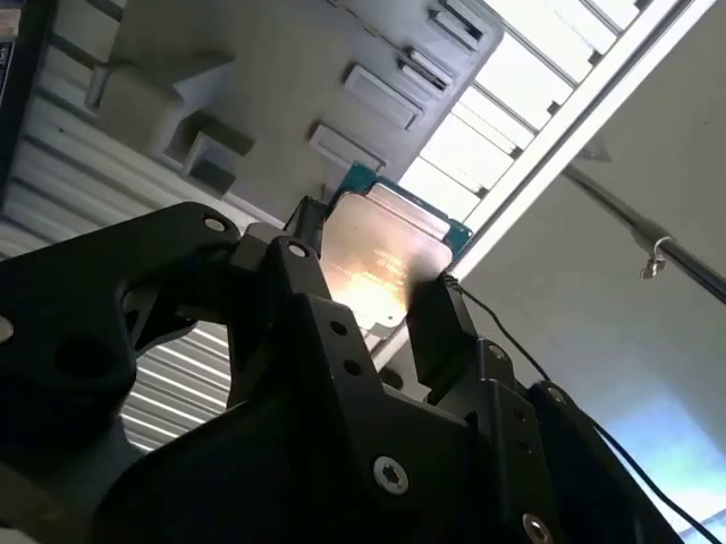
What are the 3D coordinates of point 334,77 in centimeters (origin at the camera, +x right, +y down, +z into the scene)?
(-2.0, -13.5, 31.2)

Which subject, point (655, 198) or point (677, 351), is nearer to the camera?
point (655, 198)

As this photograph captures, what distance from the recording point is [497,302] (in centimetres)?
144.9

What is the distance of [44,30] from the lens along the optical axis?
286 millimetres

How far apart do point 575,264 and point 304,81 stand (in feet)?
4.177

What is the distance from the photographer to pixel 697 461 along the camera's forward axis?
6.238 feet

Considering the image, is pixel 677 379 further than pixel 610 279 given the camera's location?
Yes

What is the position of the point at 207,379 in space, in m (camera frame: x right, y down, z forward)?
(-0.163, 0.113, 0.470)

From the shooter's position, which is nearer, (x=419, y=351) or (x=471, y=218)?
(x=419, y=351)

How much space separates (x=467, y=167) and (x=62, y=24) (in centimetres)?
30.2

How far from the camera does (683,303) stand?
145.5cm

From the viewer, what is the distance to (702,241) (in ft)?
4.396

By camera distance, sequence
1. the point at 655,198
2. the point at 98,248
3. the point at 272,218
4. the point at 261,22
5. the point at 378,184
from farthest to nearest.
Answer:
the point at 655,198, the point at 272,218, the point at 261,22, the point at 378,184, the point at 98,248

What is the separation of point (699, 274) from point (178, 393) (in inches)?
21.35

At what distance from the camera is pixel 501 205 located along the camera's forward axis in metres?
0.372

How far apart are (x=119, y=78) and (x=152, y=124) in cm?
2.1

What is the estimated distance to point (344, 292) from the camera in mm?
150

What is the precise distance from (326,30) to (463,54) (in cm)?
9.4

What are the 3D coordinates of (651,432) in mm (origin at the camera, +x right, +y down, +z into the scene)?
(1172, 653, 1798)

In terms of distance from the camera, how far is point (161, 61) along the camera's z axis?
30.6 centimetres

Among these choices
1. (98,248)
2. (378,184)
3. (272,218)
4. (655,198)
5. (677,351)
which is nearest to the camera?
(98,248)

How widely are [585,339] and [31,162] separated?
1.602 metres

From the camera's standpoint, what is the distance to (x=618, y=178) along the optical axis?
123.1cm
